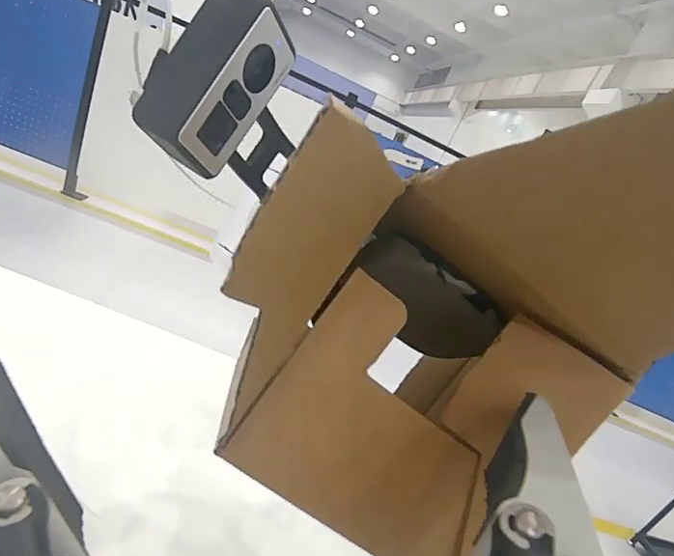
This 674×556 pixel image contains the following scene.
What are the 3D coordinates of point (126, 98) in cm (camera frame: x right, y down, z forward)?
(-122.7, -105.4, 278.4)

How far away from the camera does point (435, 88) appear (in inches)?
242.09

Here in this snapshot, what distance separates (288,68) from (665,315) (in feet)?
0.567

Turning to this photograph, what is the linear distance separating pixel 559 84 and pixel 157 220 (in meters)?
4.878

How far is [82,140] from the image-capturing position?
281.4 cm

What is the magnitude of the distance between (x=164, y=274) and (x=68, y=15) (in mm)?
1514

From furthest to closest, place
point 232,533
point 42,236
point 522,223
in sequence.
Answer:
point 42,236
point 232,533
point 522,223

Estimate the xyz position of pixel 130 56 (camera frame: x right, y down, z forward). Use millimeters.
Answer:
(-1163, -1255, 2720)

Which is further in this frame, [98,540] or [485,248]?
[98,540]

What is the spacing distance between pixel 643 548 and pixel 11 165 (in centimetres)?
400.4

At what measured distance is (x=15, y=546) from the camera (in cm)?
5.7

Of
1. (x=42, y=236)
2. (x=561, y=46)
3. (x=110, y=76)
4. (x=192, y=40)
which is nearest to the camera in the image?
(x=192, y=40)

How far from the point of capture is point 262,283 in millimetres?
87

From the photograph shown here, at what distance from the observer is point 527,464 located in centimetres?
9.6

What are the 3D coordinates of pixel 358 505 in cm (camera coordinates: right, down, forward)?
(0.7, 5.9, 11.5)

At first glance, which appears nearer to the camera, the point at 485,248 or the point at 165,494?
the point at 485,248

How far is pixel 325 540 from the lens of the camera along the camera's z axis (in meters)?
0.417

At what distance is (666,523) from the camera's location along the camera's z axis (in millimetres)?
2202

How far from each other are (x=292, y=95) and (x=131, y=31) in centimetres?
95.0

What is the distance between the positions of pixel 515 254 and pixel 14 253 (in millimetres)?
2320

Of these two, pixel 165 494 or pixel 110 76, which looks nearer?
pixel 165 494

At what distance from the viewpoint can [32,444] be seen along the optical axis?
0.080 metres

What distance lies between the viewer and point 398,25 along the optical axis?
6113 mm
